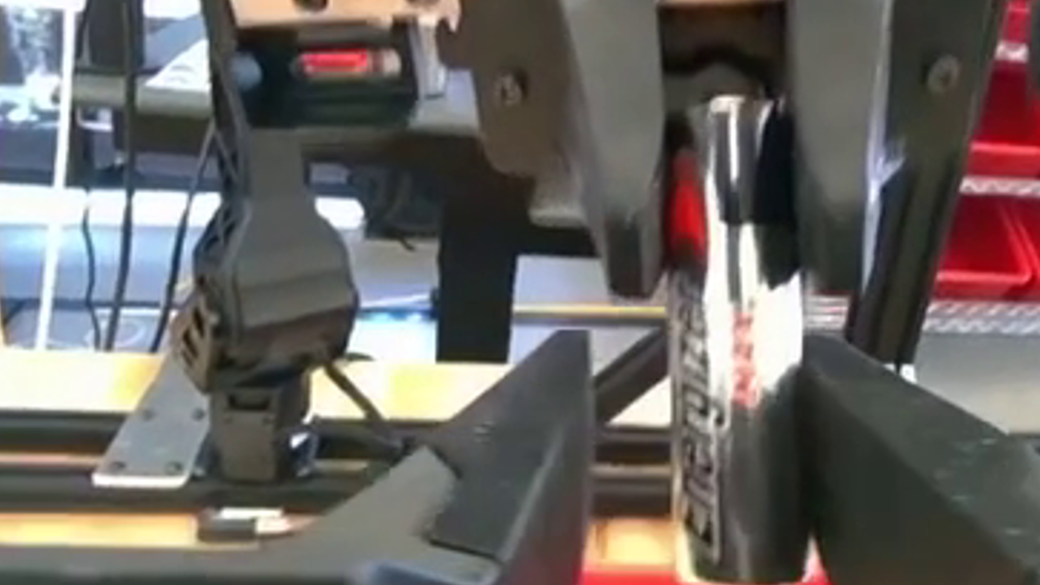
true width of the silvery battery at (734, 279):
14 millimetres
longest extent of the silvery battery at (734, 279):
52 millimetres
